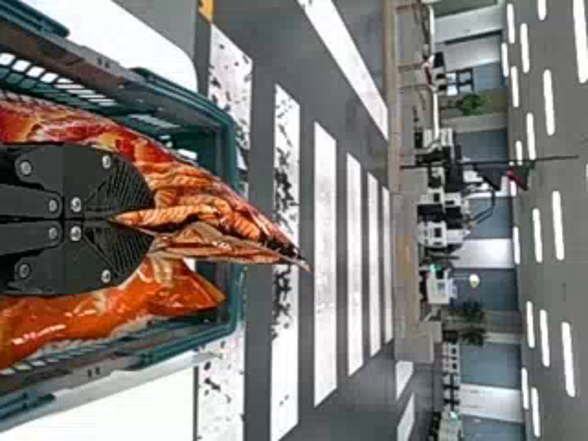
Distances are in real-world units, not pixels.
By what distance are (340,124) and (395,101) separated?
116.56 inches

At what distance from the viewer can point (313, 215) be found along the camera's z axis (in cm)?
317.1

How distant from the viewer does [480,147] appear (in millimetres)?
14296

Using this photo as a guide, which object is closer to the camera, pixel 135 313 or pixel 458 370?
pixel 135 313

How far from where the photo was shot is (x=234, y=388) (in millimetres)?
2013

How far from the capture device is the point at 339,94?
3955 mm

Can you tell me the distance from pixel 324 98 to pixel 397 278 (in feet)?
12.823

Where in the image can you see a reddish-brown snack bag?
(212, 208)

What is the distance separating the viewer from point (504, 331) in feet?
44.479

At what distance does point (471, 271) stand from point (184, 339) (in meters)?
15.515

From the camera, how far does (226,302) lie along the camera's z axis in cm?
35.9

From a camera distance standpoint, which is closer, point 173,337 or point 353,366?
point 173,337

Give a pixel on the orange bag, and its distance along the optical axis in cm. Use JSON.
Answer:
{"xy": [90, 307], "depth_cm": 25.6}

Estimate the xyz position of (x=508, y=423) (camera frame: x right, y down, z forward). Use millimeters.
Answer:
(6830, 6509, 12925)

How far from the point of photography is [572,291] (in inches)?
266.15

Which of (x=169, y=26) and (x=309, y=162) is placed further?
(x=309, y=162)

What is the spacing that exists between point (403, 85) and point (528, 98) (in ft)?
15.968

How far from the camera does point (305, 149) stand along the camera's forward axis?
10.041 feet

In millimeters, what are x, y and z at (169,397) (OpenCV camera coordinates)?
(-160, 229, 506)
